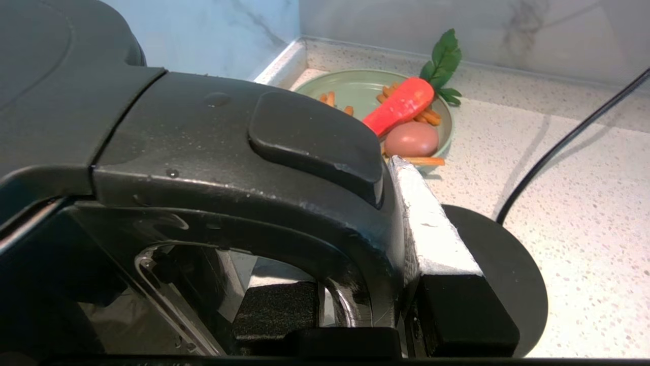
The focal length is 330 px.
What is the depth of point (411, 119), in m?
0.373
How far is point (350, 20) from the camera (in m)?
0.449
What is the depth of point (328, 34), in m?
0.473
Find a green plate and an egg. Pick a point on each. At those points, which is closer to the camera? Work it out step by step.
Green plate: at (355, 85), depth ≈ 44.4 cm
Egg: at (412, 139), depth ≈ 33.4 cm
Comparison: 33.4 < 44.4
Answer: egg
